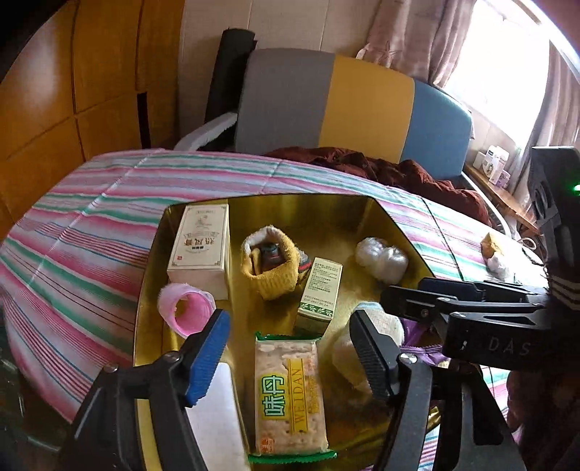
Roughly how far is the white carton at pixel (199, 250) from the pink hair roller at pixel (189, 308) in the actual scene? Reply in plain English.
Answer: The 3D distance between the white carton at pixel (199, 250) and the pink hair roller at pixel (189, 308) comes to 60 millimetres.
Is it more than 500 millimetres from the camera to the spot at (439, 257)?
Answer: no
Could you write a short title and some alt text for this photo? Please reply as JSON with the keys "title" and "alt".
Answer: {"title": "Sorting Through a Bin of Odds and Ends", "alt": "Black gripper parts reach toward an open bin of small boxes and crumpled items on a striped cloth, with a grey, yellow and blue chair behind."}
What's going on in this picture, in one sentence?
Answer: Black robotic gripper parts are in front of an open container of small boxes and bundled items, which sits on a striped cloth in a room with a chair and a curtained window.
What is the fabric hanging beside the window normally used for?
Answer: A curtain is used to block light and give privacy.
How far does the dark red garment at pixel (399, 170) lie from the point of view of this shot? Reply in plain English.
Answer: The distance from the camera to the dark red garment at pixel (399, 170) is 763 millimetres.
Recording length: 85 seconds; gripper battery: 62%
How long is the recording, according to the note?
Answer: 85 seconds
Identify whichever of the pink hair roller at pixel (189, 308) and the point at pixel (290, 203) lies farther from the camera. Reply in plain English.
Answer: Looking at the pink hair roller at pixel (189, 308) and the point at pixel (290, 203), the one further back is the point at pixel (290, 203).
